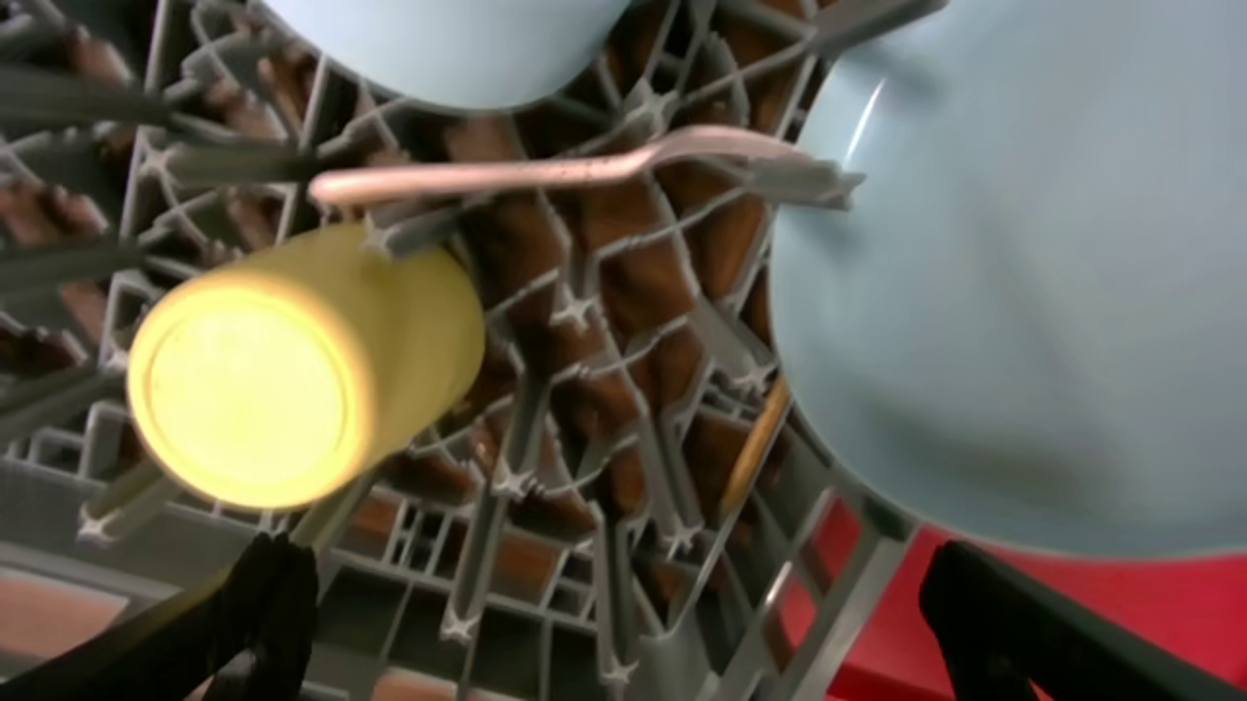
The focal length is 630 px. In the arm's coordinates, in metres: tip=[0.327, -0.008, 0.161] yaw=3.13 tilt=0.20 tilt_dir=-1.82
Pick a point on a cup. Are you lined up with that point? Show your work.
Cup: at (295, 370)
Spot straight below the gripper: (602, 333)
Error right in the picture ≈ -0.068 m
Error up in the picture ≈ 0.017 m, ignoring height (the point only appears below the landing spot because of the viewpoint)
Picture right, in the arm's axes = (cos(yaw), sin(yaw)) = (cos(3.13), sin(3.13)) = (-1.000, 0.012)
Picture up, in the arm's axes = (-sin(yaw), cos(yaw)) = (-0.012, -1.000)
Move = error right × picture right + error up × picture up = -0.068 × (-1.000, 0.012) + 0.017 × (-0.012, -1.000) = (0.068, -0.018) m
Goal = tip + move = (0.327, -0.008) + (0.068, -0.018) = (0.395, -0.026) m
Length of the move = √(0.068² + (-0.018)²) = 0.070 m
Lined up (within 0.02 m)? 0.070 ≥ 0.02, so no
